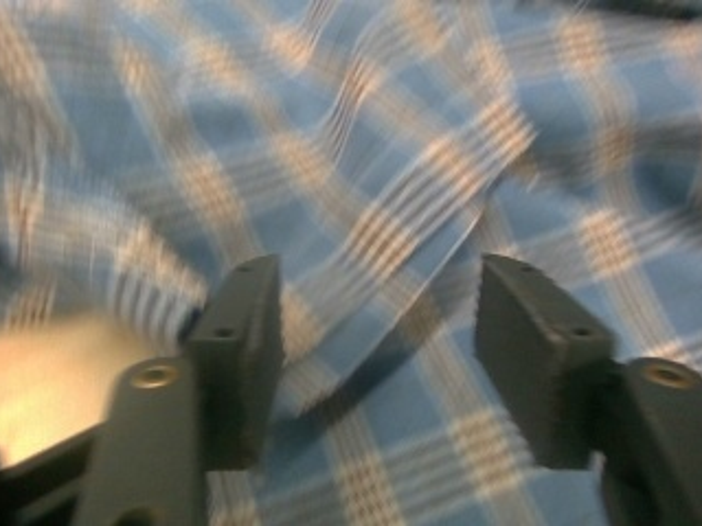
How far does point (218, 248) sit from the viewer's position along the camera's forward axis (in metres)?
0.15

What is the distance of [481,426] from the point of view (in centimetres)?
13.5

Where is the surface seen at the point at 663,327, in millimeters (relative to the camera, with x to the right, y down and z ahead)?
(98, 20, 152)

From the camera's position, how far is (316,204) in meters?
0.16

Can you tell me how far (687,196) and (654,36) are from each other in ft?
0.19

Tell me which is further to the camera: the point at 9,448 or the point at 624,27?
the point at 624,27

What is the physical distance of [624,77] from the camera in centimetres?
16.6

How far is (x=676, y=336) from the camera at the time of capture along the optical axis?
0.15m

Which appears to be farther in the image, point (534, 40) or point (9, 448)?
point (534, 40)

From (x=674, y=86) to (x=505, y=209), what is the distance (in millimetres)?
69

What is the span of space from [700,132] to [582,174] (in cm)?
3.7

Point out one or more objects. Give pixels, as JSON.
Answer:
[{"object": "shirt", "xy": [385, 220]}]

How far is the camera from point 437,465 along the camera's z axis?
12.8cm

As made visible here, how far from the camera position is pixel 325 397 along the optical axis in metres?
0.13

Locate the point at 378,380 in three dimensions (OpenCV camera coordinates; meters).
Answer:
(0.008, 0.034, 0.138)

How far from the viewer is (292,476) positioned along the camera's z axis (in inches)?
4.83

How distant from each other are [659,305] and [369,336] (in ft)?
0.31

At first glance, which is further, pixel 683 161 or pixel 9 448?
pixel 683 161
